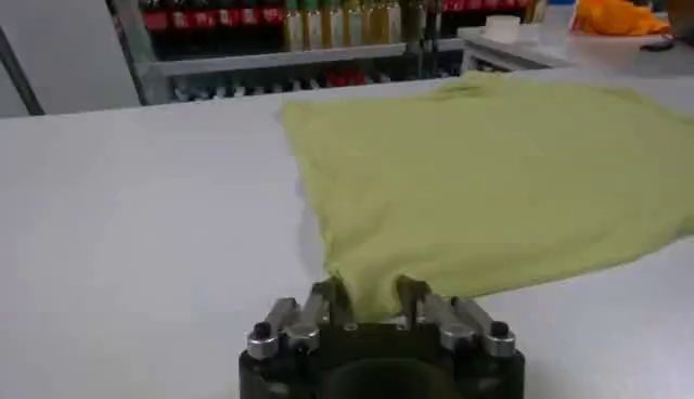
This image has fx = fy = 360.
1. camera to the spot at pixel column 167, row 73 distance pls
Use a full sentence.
The spot at pixel column 167, row 73 is at a depth of 47 in.
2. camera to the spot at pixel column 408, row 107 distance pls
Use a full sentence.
The spot at pixel column 408, row 107 is at a depth of 20 in.
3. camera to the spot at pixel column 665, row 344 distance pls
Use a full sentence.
The spot at pixel column 665, row 344 is at a depth of 8 in.
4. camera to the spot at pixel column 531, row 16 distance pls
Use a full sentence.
The spot at pixel column 531, row 16 is at a depth of 56 in.
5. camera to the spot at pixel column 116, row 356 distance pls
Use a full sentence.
The spot at pixel column 116, row 356 is at a depth of 8 in.
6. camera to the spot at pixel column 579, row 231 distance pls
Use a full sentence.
The spot at pixel column 579, row 231 is at a depth of 11 in.
